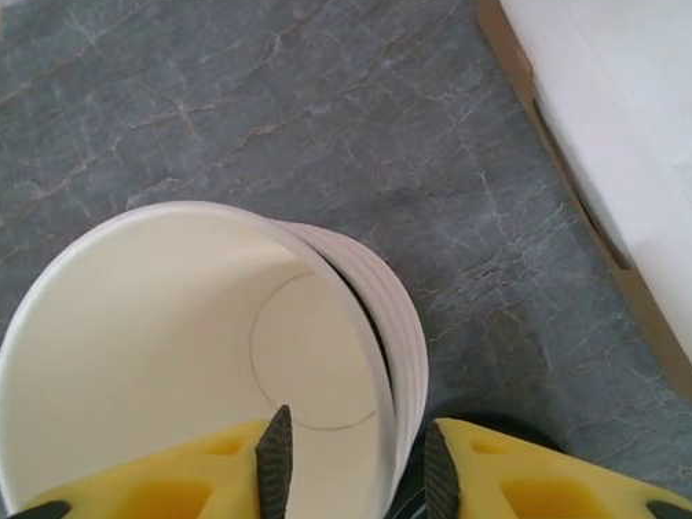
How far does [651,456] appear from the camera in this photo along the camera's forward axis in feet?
0.794

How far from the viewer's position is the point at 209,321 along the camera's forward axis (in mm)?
190

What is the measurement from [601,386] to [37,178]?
0.342 meters

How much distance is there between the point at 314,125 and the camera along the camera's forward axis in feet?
0.950

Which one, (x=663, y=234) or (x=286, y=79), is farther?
(x=286, y=79)

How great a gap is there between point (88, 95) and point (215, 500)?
0.326 metres

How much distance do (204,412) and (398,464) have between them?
90 mm

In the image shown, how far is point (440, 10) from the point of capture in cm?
27.4

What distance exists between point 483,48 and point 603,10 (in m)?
0.068

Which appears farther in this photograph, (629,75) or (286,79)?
(286,79)

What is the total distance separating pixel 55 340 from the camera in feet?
0.414

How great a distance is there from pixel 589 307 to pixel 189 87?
24.7 cm

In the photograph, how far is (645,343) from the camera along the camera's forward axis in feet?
0.800

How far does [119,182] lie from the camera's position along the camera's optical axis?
32.0 centimetres

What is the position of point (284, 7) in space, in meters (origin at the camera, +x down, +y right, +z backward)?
(-0.141, -0.035, -0.297)

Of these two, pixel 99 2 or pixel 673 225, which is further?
pixel 99 2

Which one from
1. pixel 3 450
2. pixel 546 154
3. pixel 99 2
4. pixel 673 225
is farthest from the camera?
pixel 99 2

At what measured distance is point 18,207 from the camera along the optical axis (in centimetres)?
33.9

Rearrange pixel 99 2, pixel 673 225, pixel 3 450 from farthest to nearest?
pixel 99 2, pixel 673 225, pixel 3 450

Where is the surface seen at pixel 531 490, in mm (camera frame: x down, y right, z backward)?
(30, 24, -71)

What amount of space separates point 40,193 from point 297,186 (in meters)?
0.171

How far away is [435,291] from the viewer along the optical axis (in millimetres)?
270

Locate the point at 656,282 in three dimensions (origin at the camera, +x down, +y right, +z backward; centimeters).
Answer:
(0.9, 11.5, -19.7)
